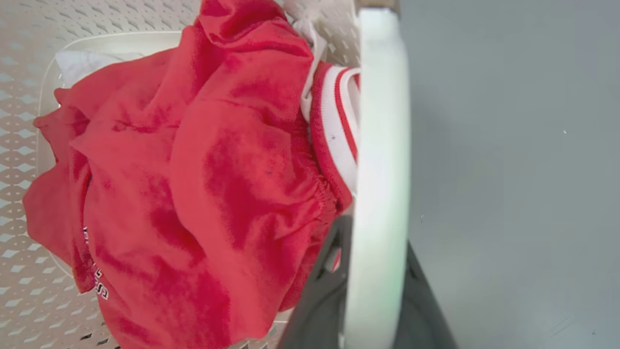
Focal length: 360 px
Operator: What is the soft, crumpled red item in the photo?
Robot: It is a piece of red clothing or fabric with a gathered edge.
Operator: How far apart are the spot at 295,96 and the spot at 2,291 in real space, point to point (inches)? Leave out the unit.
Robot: 9
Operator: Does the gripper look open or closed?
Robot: It looks closed or nearly closed
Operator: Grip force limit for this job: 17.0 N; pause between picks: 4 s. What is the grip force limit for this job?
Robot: 17.0 N
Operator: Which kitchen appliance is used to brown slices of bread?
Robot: A toaster
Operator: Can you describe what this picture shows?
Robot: A dark gripper is at the rim of a pale, perforated laundry basket holding crumpled red fabric and some white items, with a plain grey surface beside it.
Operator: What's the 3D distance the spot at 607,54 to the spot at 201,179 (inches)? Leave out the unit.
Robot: 14
